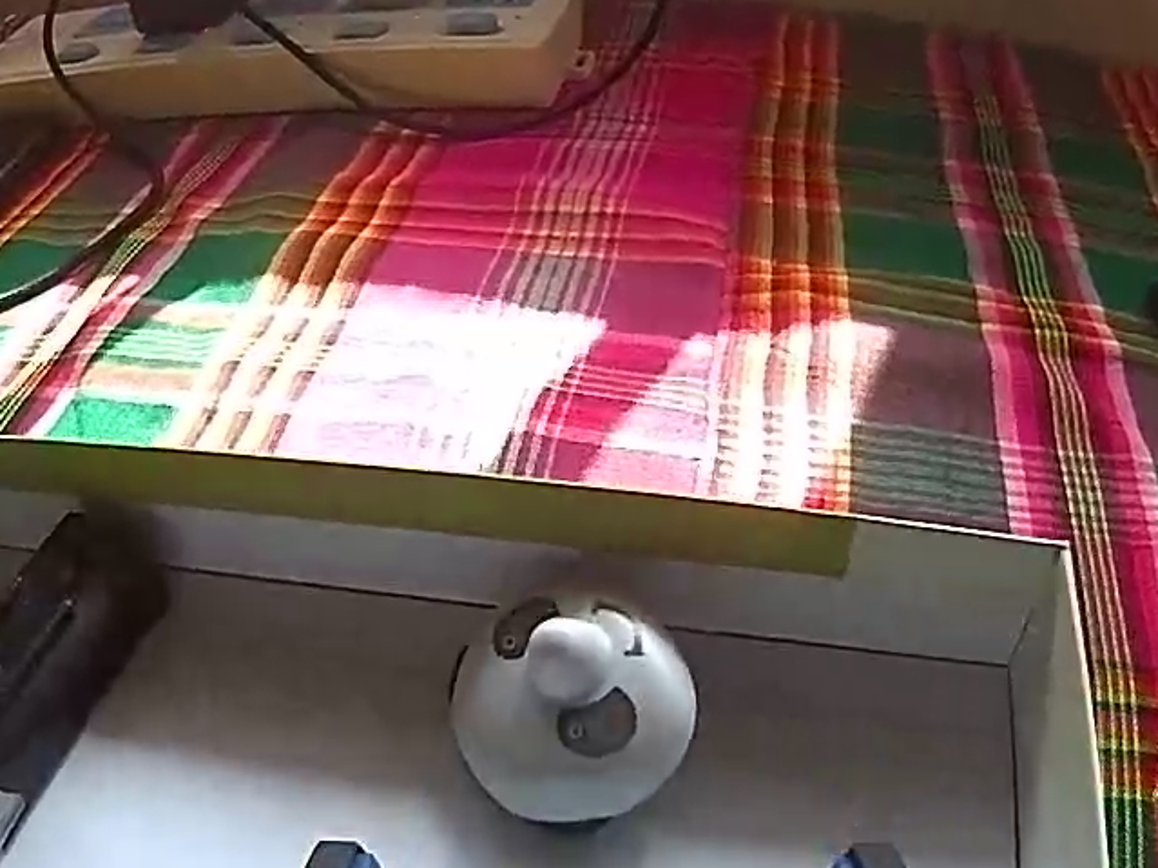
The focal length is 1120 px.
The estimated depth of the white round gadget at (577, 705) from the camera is 17.9 centimetres.
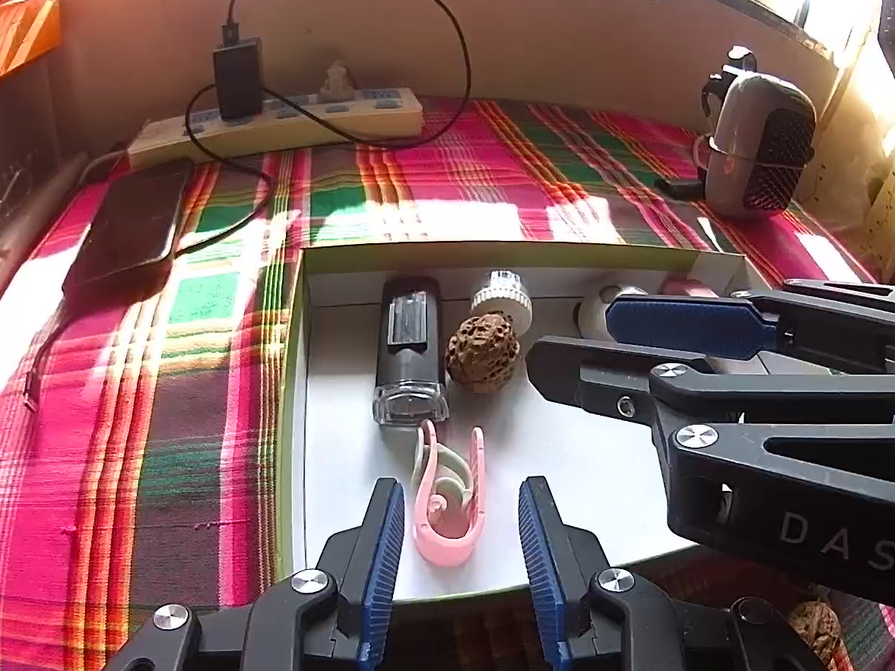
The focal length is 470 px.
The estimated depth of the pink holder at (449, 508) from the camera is 14.5 centimetres.
